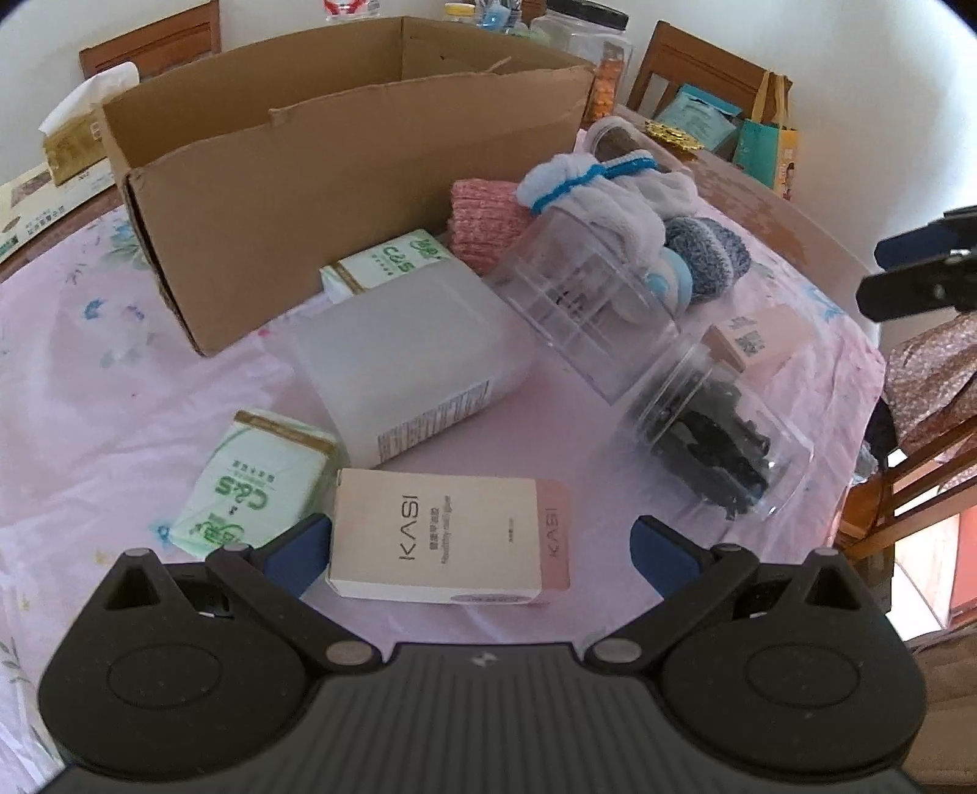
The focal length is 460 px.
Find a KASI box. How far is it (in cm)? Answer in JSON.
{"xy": [449, 540], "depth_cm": 14.0}
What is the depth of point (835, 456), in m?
0.21
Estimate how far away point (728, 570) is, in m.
0.08
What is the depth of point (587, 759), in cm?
3.9
